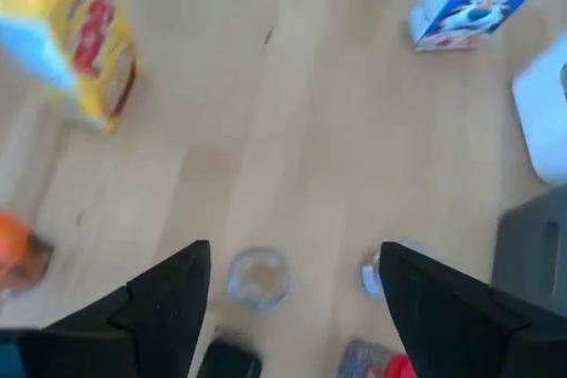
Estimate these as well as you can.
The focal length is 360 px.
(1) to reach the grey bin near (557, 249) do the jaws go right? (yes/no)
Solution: Yes.
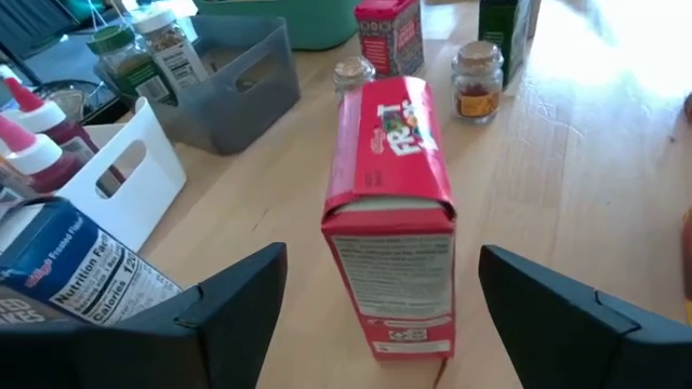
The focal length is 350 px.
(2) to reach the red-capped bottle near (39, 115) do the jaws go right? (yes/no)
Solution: No.
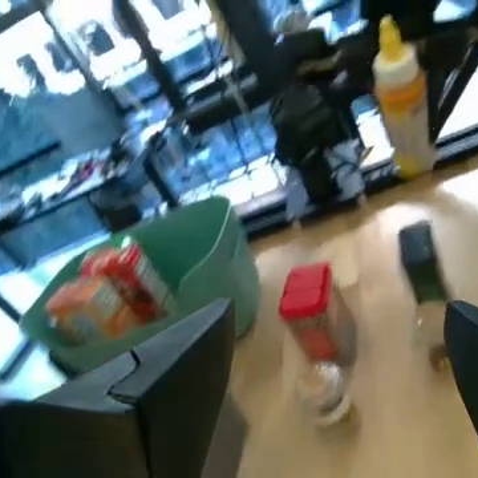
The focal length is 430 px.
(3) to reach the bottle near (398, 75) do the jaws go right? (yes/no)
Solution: Yes.
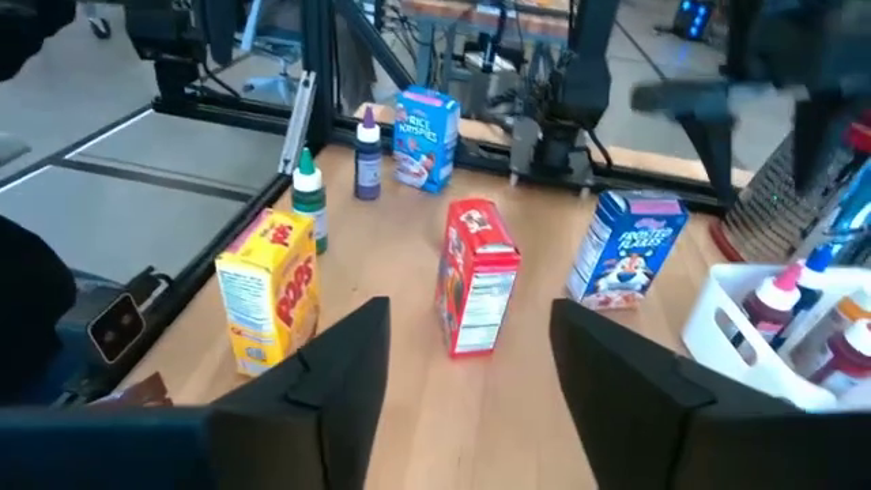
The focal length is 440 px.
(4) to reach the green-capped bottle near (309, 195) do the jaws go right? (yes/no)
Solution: No.
